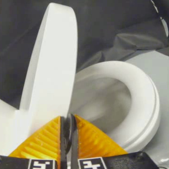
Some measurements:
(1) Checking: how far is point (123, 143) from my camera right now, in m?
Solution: 0.274 metres
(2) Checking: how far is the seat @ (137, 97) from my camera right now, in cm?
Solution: 33.8 centimetres
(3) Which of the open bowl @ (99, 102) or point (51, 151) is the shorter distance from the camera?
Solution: point (51, 151)
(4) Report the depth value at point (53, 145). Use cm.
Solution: 10.1 centimetres
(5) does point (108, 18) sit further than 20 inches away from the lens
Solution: yep
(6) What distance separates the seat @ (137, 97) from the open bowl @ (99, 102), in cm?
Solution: 19.1 centimetres
